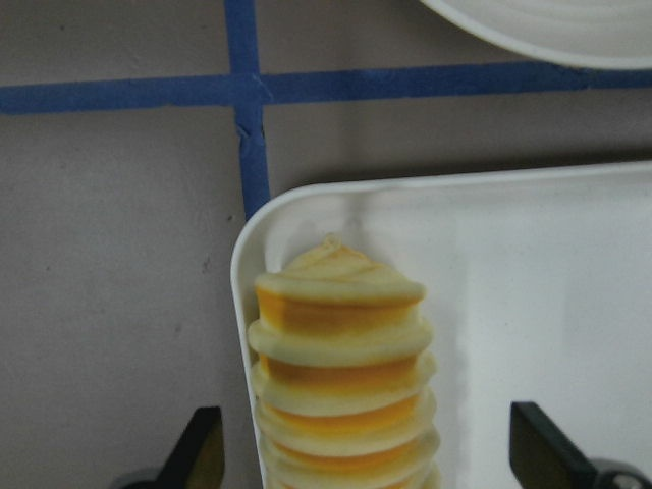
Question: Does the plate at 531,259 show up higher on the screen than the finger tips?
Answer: Yes.

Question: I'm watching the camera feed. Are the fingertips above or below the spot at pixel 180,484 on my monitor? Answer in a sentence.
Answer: The fingertips appear above the spot at pixel 180,484 in the image.

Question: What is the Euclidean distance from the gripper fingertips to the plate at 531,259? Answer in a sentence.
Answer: Distance from the claw tips to the plate at 531,259 is estimated at 8.4 cm.

